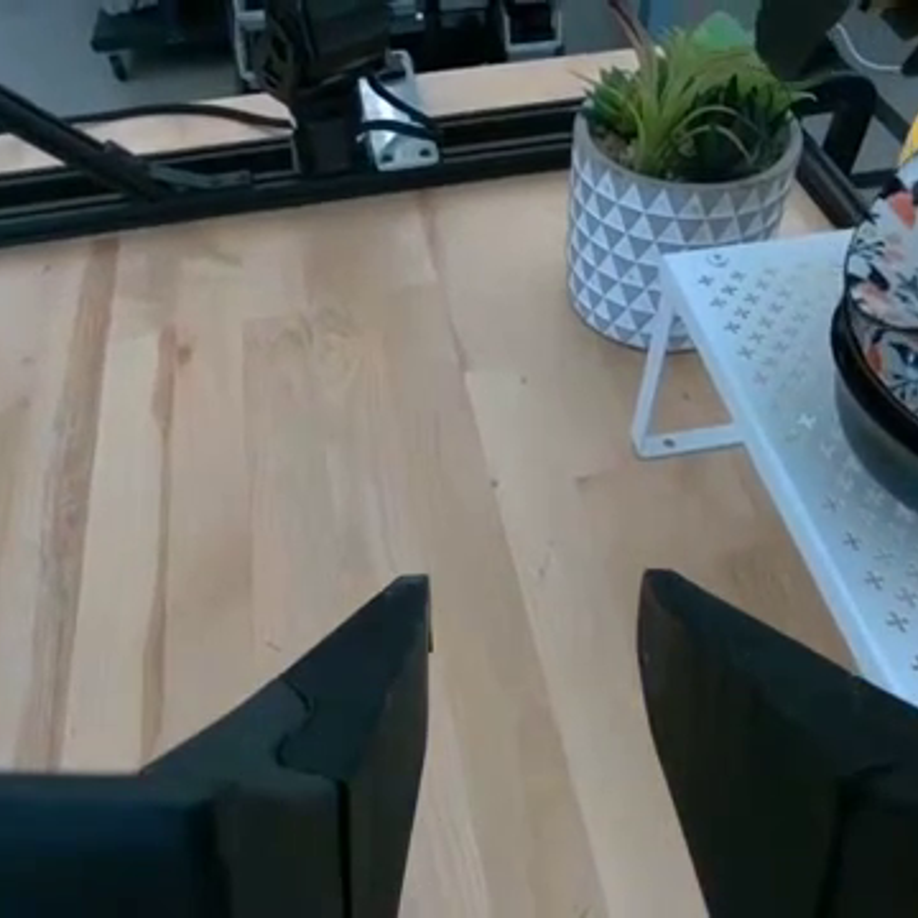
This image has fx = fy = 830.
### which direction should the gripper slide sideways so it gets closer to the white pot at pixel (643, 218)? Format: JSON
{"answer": "right"}

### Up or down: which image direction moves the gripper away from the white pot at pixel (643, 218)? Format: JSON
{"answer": "down"}

